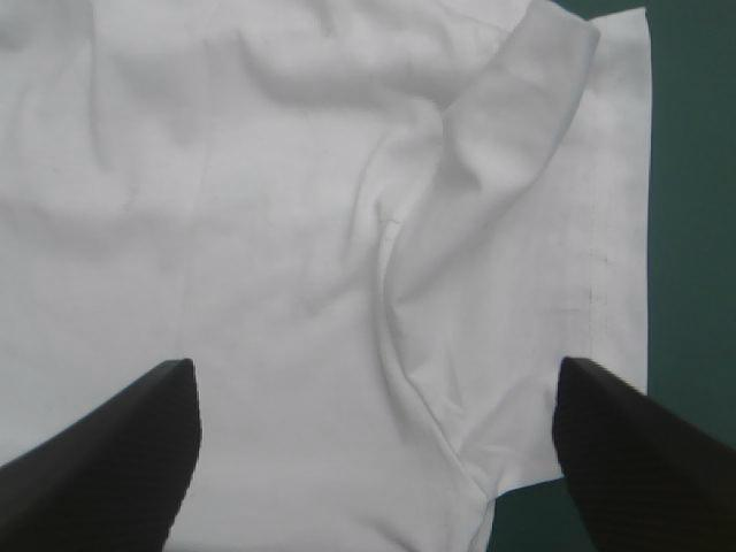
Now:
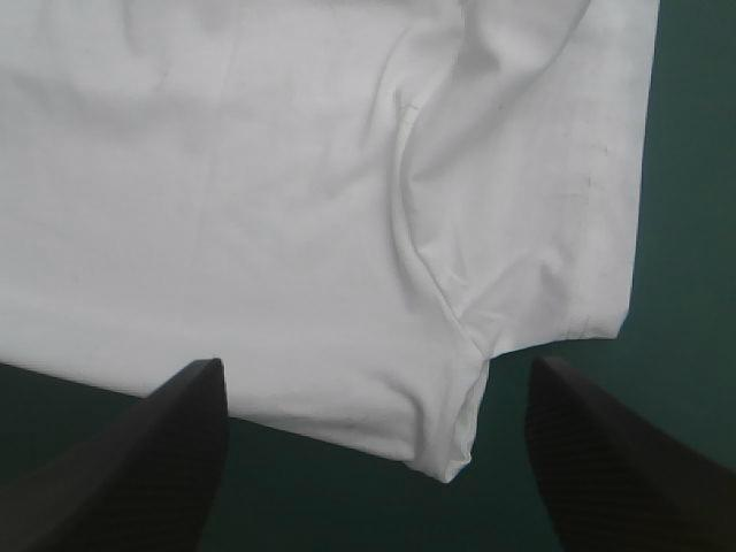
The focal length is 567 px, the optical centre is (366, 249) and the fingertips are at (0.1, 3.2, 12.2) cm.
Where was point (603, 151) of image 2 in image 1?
[603, 262]
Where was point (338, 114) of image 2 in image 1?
[317, 227]
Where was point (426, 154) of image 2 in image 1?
[409, 274]
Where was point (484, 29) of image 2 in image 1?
[462, 145]
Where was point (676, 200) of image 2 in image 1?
[689, 314]
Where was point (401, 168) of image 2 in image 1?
[385, 287]
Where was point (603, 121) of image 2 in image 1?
[601, 229]
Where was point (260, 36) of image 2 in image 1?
[233, 147]
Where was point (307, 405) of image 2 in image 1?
out of view
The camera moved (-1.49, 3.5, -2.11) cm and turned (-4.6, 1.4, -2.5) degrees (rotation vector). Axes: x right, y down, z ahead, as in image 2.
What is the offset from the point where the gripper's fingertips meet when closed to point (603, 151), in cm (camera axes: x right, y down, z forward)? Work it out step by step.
Match in image 1: (603, 262)
Lens distortion: small
With the camera's turn undone = (603, 262) rotated by (4.6, -1.4, 2.5) degrees = (587, 226)
Shift in y = 226 - 151 = 75 px
Pixels from centre = 226 - 249 = -23 px
Depth = (focal length * move down - pixels from centre * move ahead) / shift = (567 * 3.5 - (-23) * (-2.11)) / 75 = (1984.5 - 48.53) / 75 = 1935.97 / 75 = 25.8 cm
Right of the camera = (x - centre x) * depth / focal length = (603 - 366) * 25.8 / 567 = 10.8 cm
Down from the camera = (y - centre y) * depth / focal length = (151 - 249) * 25.8 / 567 = -4.5 cm
Offset = (right, down, depth) - fingertips = (10.8, -4.5, 25.8) - (0.1, 3.2, 12.2) = (10.7, -7.7, 13.6) cm
Between the fingers? no
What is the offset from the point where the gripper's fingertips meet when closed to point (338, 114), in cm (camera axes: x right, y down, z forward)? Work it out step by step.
Match in image 1: (317, 227)
Lens distortion: small
With the camera's turn undone = (317, 227) rotated by (4.6, -1.4, 2.5) degrees = (305, 179)
Shift in y = 179 - 114 = 65 px
Pixels from centre = 179 - 249 = -70 px
Depth = (focal length * move down - pixels from centre * move ahead) / shift = (567 * 3.5 - (-70) * (-2.11)) / 65 = (1984.5 - 147.7) / 65 = 1836.8 / 65 = 28.3 cm
Right of the camera = (x - centre x) * depth / focal length = (338 - 366) * 28.3 / 567 = -1.4 cm
Down from the camera = (y - centre y) * depth / focal length = (114 - 249) * 28.3 / 567 = -6.7 cm
Offset = (right, down, depth) - fingertips = (-1.4, -6.7, 28.3) - (0.1, 3.2, 12.2) = (-1.5, -9.9, 16.1) cm
Between the fingers? no
